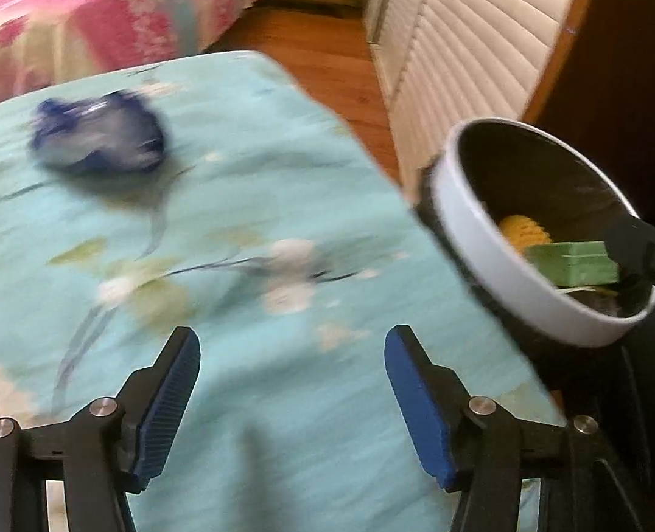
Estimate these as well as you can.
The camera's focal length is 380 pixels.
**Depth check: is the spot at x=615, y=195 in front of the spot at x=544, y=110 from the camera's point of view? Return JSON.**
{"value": true}

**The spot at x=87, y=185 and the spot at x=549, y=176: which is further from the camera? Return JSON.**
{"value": "spot at x=549, y=176"}

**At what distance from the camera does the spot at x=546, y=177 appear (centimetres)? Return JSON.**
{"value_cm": 24.6}

